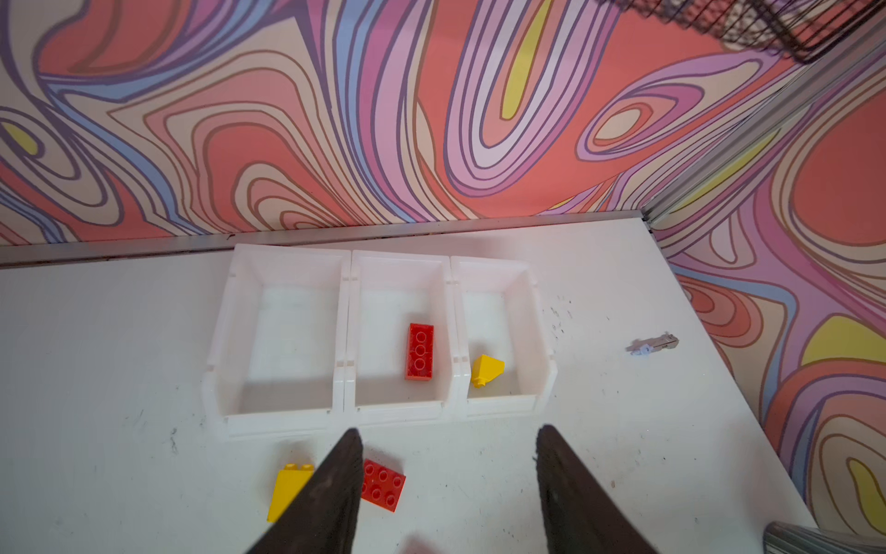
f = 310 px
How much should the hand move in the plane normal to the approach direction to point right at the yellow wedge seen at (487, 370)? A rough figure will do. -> right: 5 cm and down: 19 cm
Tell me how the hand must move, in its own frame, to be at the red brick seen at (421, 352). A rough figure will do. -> left: 3 cm, down: 17 cm and forward: 25 cm
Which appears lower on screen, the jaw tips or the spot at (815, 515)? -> the spot at (815, 515)
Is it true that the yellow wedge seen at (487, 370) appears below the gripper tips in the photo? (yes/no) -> no
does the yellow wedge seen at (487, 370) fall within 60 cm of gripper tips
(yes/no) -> yes
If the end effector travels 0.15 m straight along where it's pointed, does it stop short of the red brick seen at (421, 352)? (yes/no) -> yes
